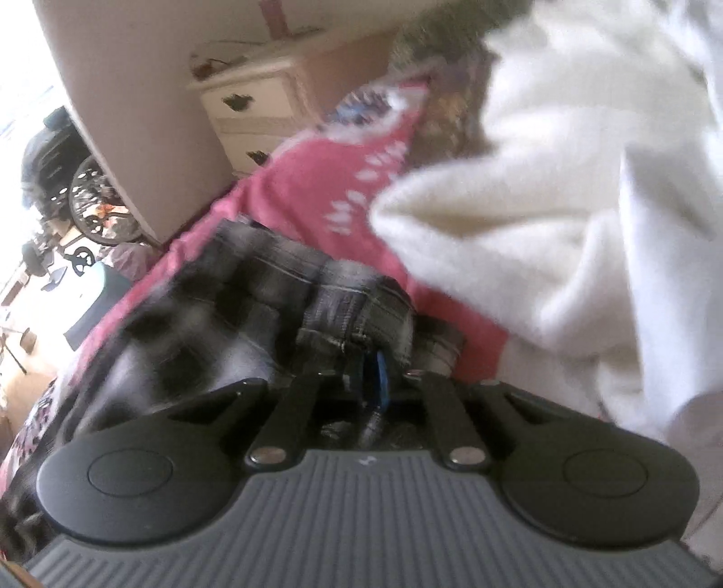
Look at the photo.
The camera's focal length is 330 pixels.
### Can you estimate how far the surface at x=212, y=69 is from the surface at x=201, y=434? A rough figure will do.
1173 mm.

### Depth estimate for the surface at x=201, y=434, please. A rough figure will do.
60 mm.

### Give me the range from the camera to the surface at x=212, y=69. A rough figure will do.
847 mm.

